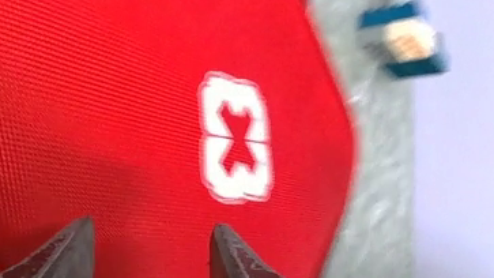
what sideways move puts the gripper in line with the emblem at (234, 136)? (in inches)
1.3 in right
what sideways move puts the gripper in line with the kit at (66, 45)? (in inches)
1.1 in left
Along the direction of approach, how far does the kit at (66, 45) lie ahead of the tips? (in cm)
5.5 cm
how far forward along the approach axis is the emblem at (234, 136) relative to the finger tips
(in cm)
7.9 cm
